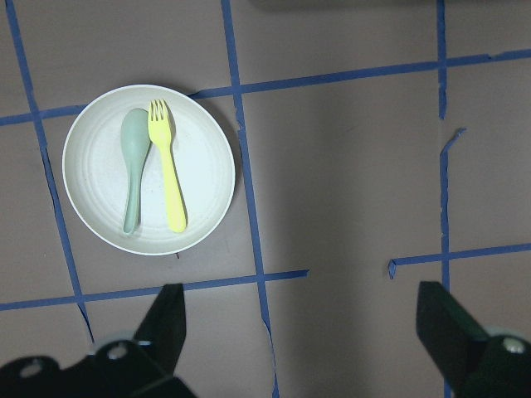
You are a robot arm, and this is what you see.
the yellow fork at 166,177 left or right of hand: left
end effector aim correction toward the grey-green spoon at 132,171 (mm; count right and up as positive): [-186, 7]
gripper advance to level with the grey-green spoon at 132,171 (mm): 309
